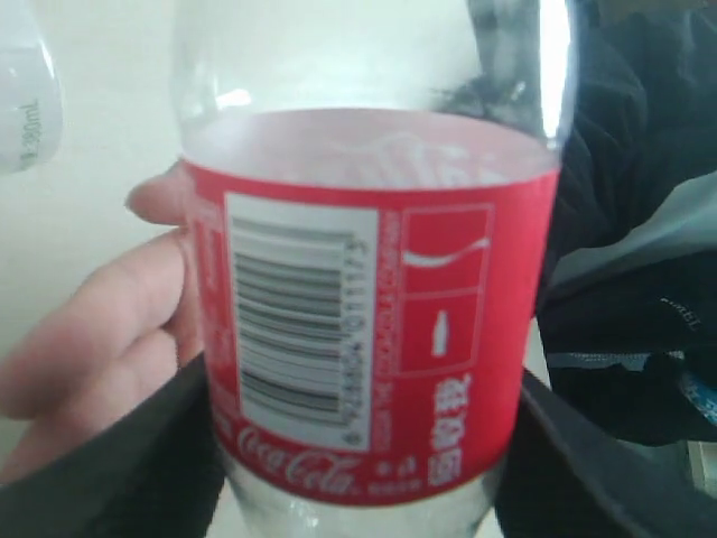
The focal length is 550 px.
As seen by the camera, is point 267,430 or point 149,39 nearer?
point 267,430

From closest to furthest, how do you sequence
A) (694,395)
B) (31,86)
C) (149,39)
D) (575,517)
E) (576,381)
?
(575,517) < (31,86) < (149,39) < (694,395) < (576,381)

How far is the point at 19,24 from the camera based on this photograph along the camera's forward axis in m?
0.16

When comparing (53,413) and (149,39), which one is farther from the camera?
(149,39)

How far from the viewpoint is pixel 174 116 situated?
0.872ft

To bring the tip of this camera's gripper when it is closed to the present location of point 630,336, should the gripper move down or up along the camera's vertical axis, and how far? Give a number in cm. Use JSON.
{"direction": "down", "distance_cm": 8.7}

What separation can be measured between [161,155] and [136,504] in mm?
214

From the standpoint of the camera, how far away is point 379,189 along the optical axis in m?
0.06

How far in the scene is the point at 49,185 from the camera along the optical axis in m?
0.22

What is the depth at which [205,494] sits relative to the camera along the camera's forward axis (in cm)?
8.1

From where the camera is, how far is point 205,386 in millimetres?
95

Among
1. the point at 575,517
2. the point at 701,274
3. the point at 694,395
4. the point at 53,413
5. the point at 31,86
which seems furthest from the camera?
the point at 694,395

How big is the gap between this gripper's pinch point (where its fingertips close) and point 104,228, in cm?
16.0

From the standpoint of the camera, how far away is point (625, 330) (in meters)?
0.70

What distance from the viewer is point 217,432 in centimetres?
8.8

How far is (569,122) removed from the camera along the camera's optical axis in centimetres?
39.8

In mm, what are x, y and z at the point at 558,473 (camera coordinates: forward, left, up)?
(76, -27, -31)

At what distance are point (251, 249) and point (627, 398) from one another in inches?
34.92

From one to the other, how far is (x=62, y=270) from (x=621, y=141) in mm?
397

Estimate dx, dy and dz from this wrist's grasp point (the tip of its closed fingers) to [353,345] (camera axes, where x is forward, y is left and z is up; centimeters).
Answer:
(-5.0, 0.2, 1.9)

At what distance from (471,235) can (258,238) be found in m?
0.03

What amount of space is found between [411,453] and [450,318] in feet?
0.07

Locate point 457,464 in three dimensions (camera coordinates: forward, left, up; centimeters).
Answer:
(8.0, -1.5, -3.2)

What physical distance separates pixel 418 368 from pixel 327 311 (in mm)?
14

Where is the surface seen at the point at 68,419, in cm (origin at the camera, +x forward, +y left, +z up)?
(12.5, 6.4, -3.9)

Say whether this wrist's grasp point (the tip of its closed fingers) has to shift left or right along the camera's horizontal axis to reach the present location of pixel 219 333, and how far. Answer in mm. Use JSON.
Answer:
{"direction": "left", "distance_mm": 21}

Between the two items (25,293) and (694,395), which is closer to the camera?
(25,293)
